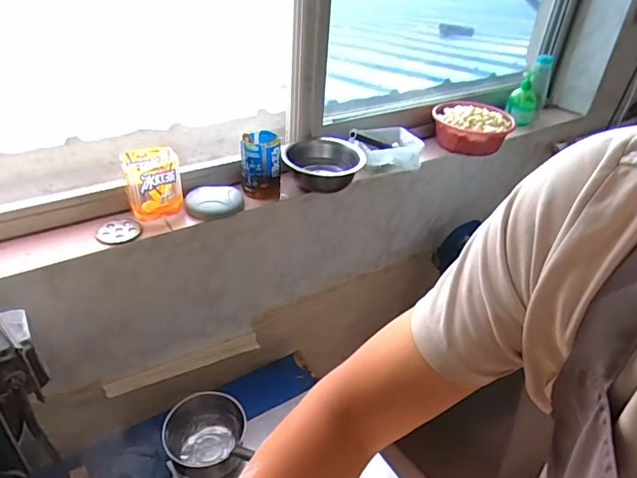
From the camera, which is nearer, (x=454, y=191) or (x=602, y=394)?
(x=602, y=394)

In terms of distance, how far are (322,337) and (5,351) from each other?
83.1 centimetres

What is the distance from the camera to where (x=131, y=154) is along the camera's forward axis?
953mm

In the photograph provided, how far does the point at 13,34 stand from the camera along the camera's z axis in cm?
76.0

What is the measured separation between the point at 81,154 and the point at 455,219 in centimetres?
102.6

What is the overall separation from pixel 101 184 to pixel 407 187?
73.2 centimetres

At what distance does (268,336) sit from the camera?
4.037ft

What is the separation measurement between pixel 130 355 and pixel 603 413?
3.145 ft

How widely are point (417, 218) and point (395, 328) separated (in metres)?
0.98

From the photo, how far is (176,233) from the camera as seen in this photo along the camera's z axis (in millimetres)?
938

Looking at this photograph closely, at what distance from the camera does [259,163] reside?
3.308 ft

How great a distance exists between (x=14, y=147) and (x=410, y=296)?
3.673 ft

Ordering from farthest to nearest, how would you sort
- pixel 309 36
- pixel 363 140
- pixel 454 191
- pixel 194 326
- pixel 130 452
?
pixel 454 191, pixel 363 140, pixel 194 326, pixel 130 452, pixel 309 36

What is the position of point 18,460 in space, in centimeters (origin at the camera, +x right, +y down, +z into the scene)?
(-38.4, 28.3, 61.1)

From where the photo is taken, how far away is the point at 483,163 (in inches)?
55.47

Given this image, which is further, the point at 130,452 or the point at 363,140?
the point at 363,140

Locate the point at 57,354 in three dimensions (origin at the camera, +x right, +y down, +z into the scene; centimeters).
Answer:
(-51.0, 22.6, 93.5)

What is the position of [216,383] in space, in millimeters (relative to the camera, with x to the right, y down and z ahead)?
(-248, 350, 1162)

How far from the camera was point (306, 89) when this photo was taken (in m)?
0.99

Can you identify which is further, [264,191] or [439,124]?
[439,124]

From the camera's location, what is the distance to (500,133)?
4.295 feet

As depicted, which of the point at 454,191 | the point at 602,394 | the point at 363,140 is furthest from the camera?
the point at 454,191

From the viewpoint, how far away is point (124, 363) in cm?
102.5
